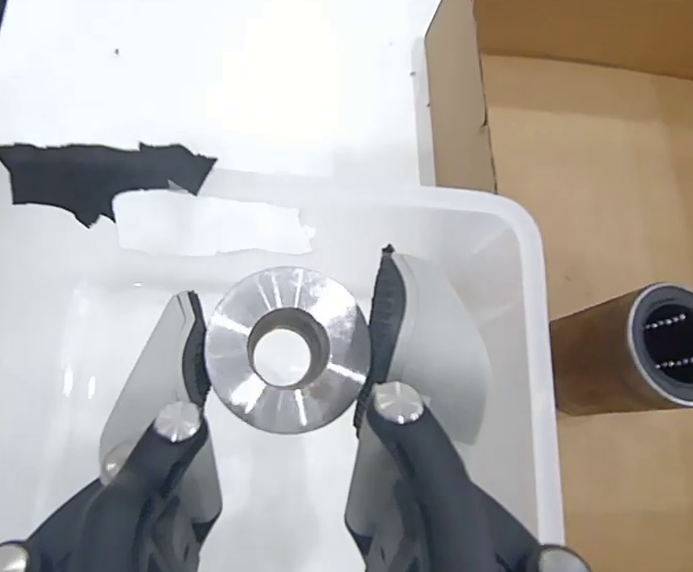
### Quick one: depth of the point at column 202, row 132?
0.269 m.

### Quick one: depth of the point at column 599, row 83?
0.326 m.

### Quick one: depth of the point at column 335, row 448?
0.235 m.

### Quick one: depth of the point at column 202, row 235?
0.189 m.

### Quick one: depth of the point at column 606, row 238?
0.294 m.

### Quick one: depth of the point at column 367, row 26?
0.310 m.

